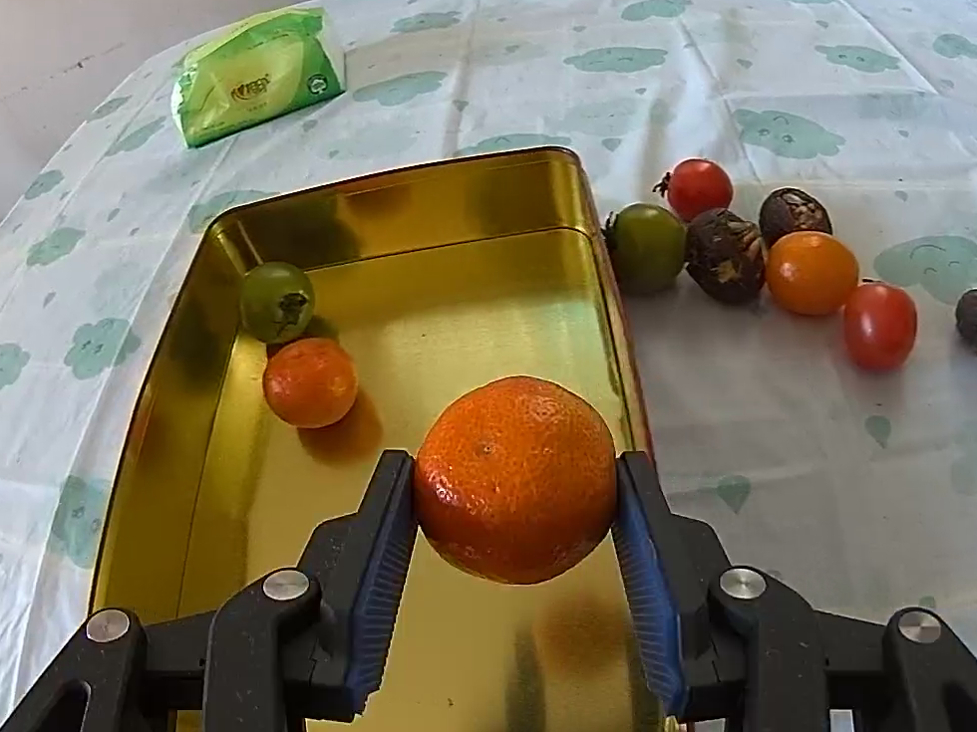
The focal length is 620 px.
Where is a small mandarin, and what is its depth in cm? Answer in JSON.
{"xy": [311, 381], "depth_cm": 22.0}
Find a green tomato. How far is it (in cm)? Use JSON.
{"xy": [277, 301], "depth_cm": 25.0}
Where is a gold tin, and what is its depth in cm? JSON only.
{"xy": [199, 431], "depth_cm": 23.3}
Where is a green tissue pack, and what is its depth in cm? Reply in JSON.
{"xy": [261, 74], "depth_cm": 40.4}
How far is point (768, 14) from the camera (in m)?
0.439
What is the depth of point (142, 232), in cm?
36.2
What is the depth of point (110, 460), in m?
0.239
